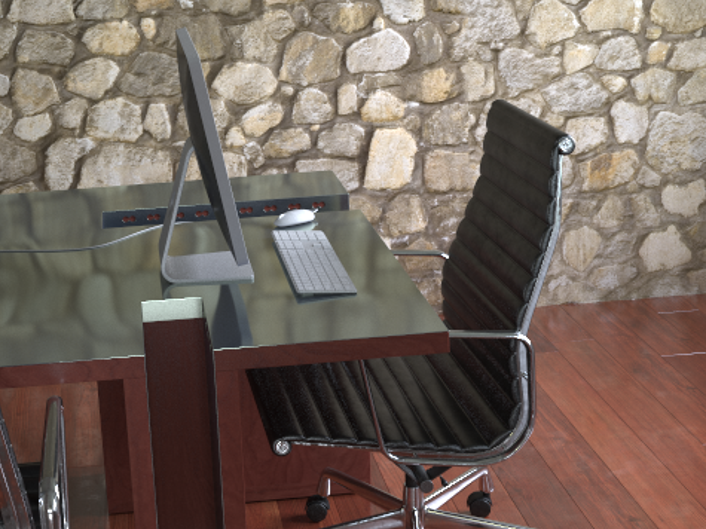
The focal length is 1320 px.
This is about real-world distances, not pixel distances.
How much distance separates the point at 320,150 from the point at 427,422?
72.7 inches

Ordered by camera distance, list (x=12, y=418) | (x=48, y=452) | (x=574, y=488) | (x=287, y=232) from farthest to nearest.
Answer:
(x=12, y=418)
(x=574, y=488)
(x=287, y=232)
(x=48, y=452)

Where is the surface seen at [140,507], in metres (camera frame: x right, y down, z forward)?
(-0.39, 0.44, 2.37)

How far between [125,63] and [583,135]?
1.56 m

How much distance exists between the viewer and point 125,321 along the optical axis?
246 centimetres

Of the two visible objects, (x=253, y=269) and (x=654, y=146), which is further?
(x=654, y=146)

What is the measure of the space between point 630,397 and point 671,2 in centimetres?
138

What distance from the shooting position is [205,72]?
4.26 metres

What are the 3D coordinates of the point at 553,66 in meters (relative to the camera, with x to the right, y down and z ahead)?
(0.66, -0.66, 4.47)

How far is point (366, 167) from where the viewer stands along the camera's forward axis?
4449mm

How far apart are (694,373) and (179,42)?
6.95ft

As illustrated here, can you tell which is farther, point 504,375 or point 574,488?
point 574,488

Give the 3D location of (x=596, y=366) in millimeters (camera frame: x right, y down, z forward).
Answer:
(741, 311, 4169)

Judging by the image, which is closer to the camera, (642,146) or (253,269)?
(253,269)

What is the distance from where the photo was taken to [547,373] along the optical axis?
13.5ft

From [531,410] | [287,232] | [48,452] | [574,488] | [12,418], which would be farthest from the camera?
[12,418]

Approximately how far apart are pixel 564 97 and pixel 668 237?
634mm

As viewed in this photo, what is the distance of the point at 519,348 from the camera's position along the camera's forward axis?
262 centimetres

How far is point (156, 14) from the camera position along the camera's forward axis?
165 inches

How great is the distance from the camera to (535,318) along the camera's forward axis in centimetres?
459

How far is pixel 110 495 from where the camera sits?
325 cm

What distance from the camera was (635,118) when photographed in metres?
4.56

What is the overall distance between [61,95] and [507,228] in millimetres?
1967
